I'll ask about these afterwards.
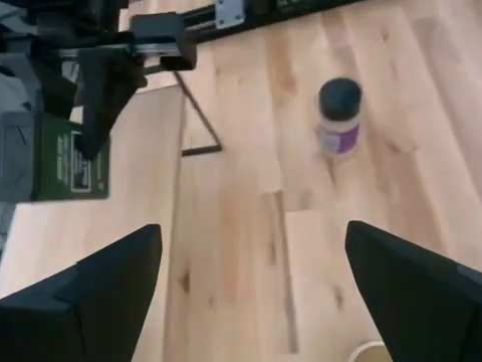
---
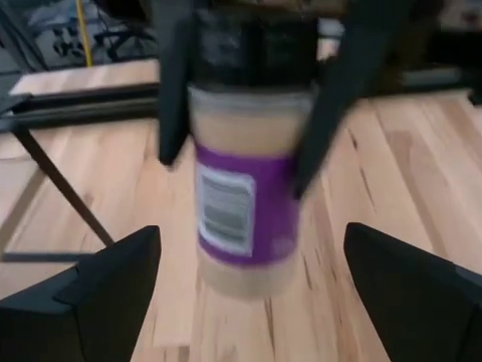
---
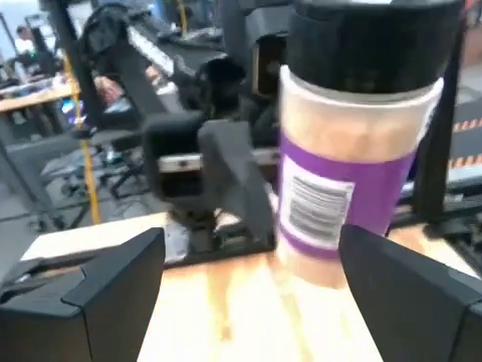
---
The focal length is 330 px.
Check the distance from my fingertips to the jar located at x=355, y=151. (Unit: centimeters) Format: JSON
{"value_cm": 4.2}

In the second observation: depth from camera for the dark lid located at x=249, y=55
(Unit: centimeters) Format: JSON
{"value_cm": 9.9}

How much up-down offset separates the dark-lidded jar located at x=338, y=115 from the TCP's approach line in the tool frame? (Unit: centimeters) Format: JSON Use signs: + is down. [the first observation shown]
{"down_cm": -0.6}

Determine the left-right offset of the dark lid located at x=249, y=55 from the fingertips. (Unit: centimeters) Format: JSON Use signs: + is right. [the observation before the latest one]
{"right_cm": -0.3}

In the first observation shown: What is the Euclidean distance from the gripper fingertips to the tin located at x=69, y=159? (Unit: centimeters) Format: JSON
{"value_cm": 16.7}

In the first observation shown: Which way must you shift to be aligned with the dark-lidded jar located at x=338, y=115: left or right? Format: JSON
{"value": "right"}

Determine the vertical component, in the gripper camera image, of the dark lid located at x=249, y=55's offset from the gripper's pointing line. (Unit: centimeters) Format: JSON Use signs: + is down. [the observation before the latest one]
{"down_cm": -5.8}

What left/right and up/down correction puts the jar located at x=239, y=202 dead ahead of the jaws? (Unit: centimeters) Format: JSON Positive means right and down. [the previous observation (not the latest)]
{"right_cm": -0.6, "down_cm": -0.8}

